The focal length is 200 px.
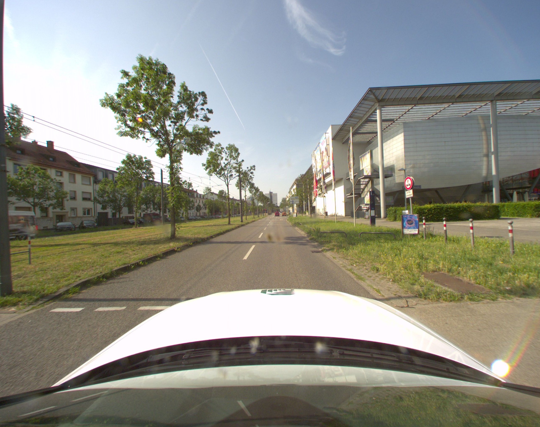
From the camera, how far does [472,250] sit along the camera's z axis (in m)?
5.72

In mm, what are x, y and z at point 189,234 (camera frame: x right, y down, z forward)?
(-5492, 1424, 14199)

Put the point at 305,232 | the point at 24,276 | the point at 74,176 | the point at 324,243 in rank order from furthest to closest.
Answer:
the point at 74,176, the point at 305,232, the point at 324,243, the point at 24,276

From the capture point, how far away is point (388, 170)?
101 ft

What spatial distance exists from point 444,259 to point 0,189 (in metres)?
9.64

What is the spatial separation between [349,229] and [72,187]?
48.8m

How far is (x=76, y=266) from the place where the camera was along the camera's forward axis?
579 centimetres

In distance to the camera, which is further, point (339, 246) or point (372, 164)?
point (372, 164)

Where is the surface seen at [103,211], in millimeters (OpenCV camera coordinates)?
(-35825, -517, 44939)

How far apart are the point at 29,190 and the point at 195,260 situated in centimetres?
3501

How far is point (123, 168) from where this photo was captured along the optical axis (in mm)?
24045

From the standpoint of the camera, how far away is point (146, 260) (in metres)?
6.50

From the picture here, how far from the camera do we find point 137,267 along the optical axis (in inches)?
236

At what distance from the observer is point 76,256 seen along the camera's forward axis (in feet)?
25.4

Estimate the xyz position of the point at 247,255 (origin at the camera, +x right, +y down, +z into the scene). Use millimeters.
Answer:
(-816, 1495, 7452)

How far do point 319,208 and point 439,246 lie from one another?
63405 millimetres

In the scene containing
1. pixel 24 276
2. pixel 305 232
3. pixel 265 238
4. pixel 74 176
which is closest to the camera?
pixel 24 276

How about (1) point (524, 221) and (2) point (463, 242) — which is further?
(1) point (524, 221)

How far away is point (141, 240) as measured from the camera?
1193 cm

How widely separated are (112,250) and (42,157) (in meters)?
43.2

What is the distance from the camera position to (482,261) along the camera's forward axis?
480 centimetres

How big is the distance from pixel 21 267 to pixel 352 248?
1013 cm

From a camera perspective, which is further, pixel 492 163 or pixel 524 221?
pixel 492 163
